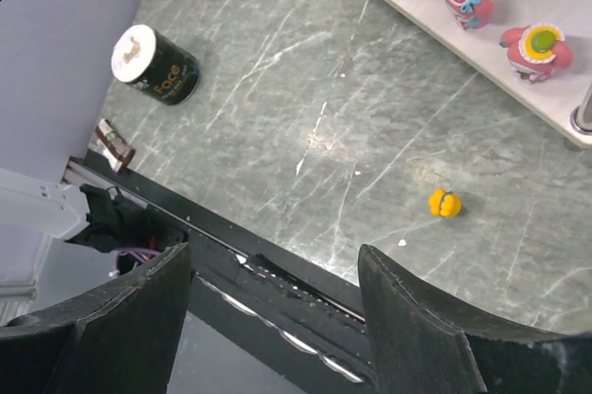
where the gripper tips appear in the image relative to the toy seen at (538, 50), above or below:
Below.
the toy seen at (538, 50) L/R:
Right.
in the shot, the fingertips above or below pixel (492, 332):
Above.
